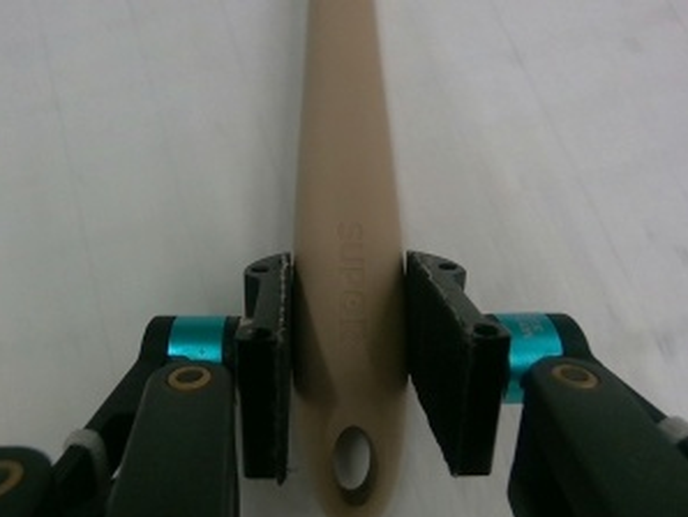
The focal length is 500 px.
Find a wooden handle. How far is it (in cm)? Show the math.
Location: (349, 370)
Endpoints: (296, 264), (400, 264)
Apparent size = 400 - 296 = 104 px
True size ≈ 1.9 cm
Depth = focal length × true size / apparent size = 500 × 1.9 / 104 = 9.1 cm
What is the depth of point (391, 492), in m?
0.08
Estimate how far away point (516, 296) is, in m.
0.11
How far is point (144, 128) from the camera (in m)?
0.12
